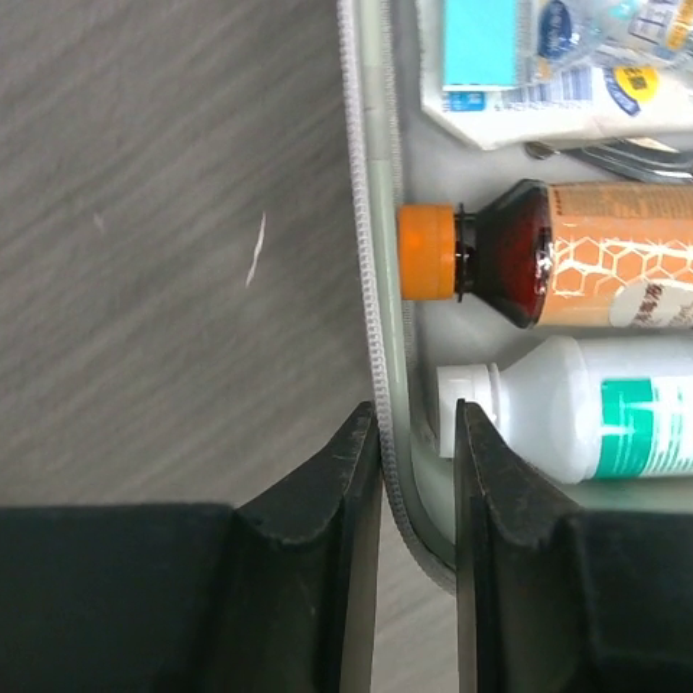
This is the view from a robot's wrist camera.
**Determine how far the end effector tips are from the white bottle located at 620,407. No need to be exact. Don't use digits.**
Six centimetres.

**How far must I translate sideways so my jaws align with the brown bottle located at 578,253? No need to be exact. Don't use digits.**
Four centimetres to the right.

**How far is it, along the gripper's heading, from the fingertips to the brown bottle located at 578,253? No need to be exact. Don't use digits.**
Four centimetres.

